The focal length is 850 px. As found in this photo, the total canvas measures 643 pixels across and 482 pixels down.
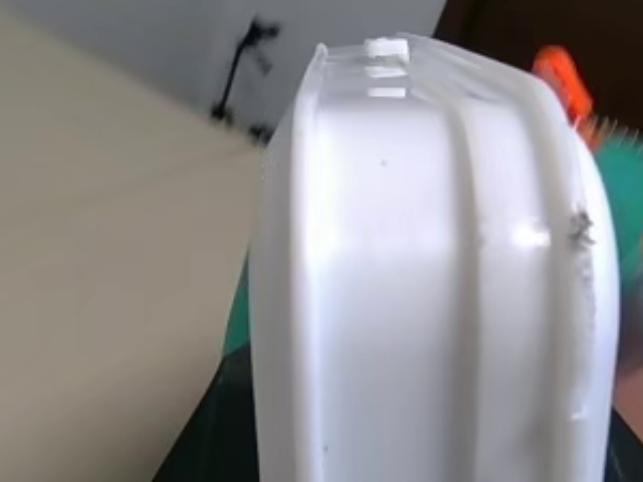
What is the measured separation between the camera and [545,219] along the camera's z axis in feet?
0.230

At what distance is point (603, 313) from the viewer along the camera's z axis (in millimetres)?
69

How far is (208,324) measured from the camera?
1.842 ft

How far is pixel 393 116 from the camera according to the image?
78 mm

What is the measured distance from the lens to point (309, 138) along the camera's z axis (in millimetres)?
75

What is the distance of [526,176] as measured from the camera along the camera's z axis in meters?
0.073

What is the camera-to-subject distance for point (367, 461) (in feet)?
0.229

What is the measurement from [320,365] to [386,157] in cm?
1.9

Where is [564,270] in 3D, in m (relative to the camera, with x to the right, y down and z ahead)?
(0.020, 0.002, 0.068)

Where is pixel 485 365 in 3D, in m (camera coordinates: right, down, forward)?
(0.013, 0.010, 0.069)

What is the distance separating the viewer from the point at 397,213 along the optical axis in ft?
0.232

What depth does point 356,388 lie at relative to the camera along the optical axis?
6.9 cm

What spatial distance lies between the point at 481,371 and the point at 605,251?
0.56 inches

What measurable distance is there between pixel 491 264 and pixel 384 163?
13mm

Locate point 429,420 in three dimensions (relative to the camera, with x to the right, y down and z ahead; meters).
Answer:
(0.009, 0.015, 0.069)
